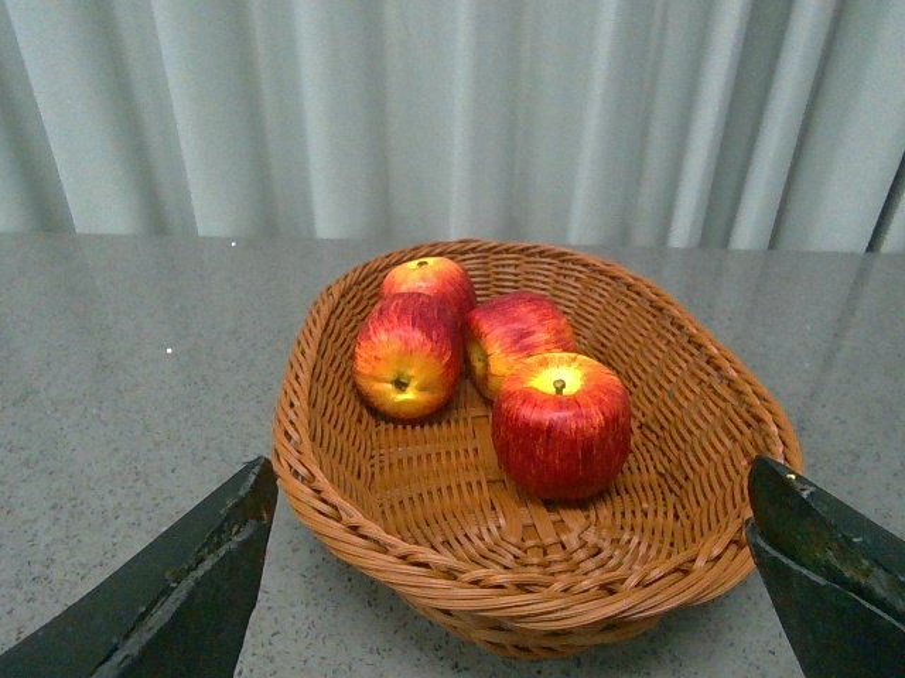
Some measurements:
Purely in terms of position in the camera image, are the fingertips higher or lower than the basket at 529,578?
Higher.
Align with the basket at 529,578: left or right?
Right.
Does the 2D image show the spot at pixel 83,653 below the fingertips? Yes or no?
Yes.
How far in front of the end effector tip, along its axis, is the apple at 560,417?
121 millimeters.
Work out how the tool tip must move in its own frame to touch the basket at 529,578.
16 millimeters to the right; 85 millimeters down; 42 millimeters forward.
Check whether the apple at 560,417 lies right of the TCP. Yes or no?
Yes.
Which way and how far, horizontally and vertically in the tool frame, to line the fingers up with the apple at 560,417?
39 millimeters to the right; 80 millimeters down.
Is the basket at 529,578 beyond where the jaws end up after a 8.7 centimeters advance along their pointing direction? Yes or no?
No.
